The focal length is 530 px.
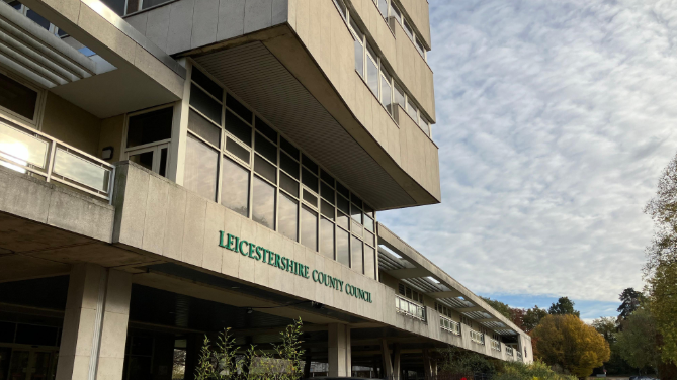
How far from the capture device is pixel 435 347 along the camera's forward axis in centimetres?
3322

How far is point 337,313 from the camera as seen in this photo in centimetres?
1758

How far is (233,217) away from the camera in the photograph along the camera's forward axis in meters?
12.1

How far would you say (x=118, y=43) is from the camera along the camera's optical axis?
33.7 feet

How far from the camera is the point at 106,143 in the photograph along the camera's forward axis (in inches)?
487

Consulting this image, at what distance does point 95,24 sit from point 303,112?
20.5ft

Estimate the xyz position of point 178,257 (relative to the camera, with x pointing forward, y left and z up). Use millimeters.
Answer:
(10250, 3116, -1312)

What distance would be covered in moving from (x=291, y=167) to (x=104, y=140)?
563 centimetres

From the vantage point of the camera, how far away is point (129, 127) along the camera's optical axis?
40.1 feet

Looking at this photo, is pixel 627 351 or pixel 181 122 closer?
pixel 181 122

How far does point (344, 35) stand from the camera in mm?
15562

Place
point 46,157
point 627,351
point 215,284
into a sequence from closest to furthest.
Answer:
point 46,157
point 215,284
point 627,351

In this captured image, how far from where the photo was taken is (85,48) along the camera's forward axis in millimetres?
11875

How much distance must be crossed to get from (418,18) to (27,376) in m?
21.5

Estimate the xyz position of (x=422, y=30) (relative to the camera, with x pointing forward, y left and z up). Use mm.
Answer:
(25453, -4065, 7713)

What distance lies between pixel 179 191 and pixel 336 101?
18.3 ft

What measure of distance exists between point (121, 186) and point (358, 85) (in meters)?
8.82

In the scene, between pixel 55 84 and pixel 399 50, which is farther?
pixel 399 50

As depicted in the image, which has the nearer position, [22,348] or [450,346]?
[22,348]

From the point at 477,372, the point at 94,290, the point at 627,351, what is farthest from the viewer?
the point at 627,351

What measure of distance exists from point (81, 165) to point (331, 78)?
6.81 metres

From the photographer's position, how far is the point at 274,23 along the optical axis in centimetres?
1148

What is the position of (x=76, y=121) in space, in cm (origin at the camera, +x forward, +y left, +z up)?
(1209, 603, 157)
